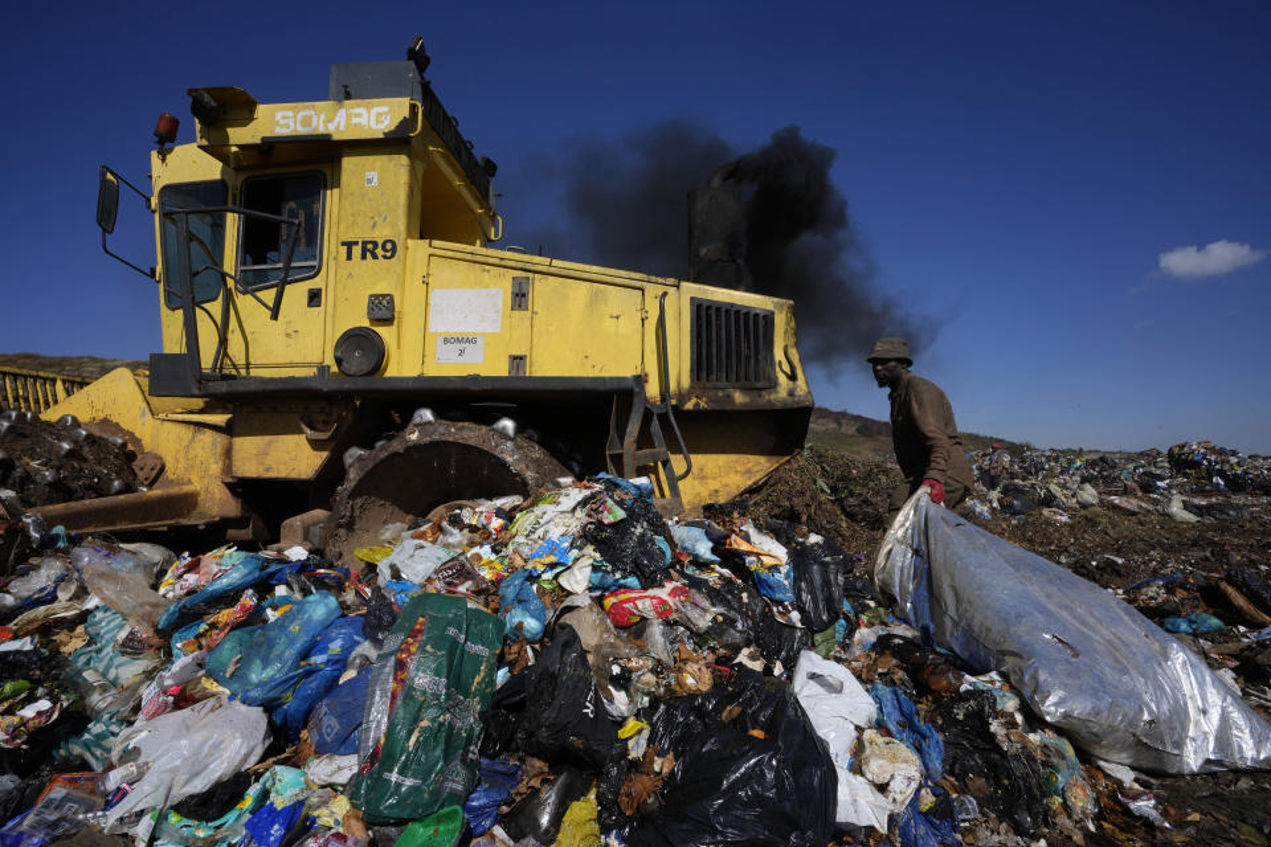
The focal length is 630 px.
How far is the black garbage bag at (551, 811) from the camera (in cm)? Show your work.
Opposite edges: (514, 842), (589, 772)
True span: about 33.7 cm
Span in the image = sqrt((589 - 514)^2 + (842 - 772)^2) = 103 px
Distance = focal length * true span / span in the image = 630 * 33.7 / 103 = 206.1 cm
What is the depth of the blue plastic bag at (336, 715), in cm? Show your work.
Opposite edges: (361, 667), (345, 754)
True span: about 32.3 cm
Span in the image = sqrt((361 - 345)^2 + (754 - 667)^2) = 88 px
Distance = focal length * true span / span in the image = 630 * 32.3 / 88 = 231.2 cm
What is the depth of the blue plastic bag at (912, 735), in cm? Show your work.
Opposite edges: (870, 687), (943, 766)
True span: about 40.9 cm
Span in the image = sqrt((943 - 870)^2 + (766 - 687)^2) = 108 px
Distance = focal length * true span / span in the image = 630 * 40.9 / 108 = 238.6 cm
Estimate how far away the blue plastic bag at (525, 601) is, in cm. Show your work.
Opposite edges: (514, 572), (538, 641)
True span: about 31.9 cm
Span in the image = sqrt((538 - 514)^2 + (641 - 572)^2) = 73 px
Distance = focal length * true span / span in the image = 630 * 31.9 / 73 = 275.3 cm
